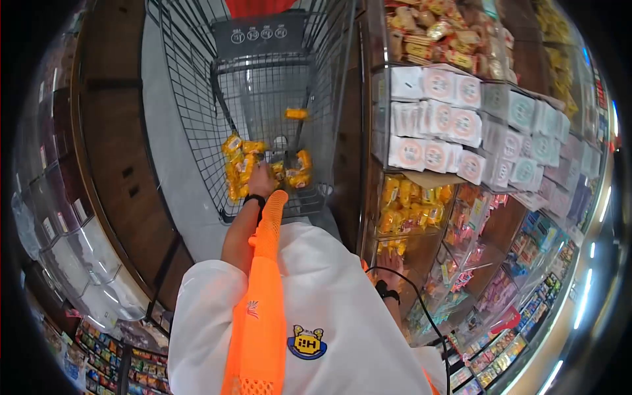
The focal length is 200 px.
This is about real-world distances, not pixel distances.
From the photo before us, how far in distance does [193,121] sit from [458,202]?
0.894 meters

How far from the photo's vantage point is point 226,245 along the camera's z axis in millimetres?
364

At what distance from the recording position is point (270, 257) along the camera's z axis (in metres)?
0.303

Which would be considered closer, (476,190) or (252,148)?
(476,190)

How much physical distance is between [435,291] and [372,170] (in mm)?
607

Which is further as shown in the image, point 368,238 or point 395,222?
point 368,238

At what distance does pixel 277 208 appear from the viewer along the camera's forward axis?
493 mm

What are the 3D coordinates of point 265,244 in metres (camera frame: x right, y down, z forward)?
(-0.091, 0.083, 0.334)

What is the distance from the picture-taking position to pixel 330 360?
17.8cm

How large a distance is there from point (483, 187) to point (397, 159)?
11.51 inches

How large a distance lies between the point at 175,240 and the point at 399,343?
4.732ft

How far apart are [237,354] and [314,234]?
40.5 cm

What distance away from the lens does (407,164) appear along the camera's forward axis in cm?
51.5

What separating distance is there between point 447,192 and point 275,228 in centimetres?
55.8

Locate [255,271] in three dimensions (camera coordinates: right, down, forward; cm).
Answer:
(-9.2, 10.7, 26.9)

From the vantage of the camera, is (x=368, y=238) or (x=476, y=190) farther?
(x=368, y=238)

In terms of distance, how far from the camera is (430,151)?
487 millimetres

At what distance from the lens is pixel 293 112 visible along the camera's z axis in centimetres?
71.4

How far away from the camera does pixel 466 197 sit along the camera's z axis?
0.542 meters

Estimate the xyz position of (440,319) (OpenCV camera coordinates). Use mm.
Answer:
(675, 680, 822)

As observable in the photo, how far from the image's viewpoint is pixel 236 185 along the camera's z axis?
2.306 ft
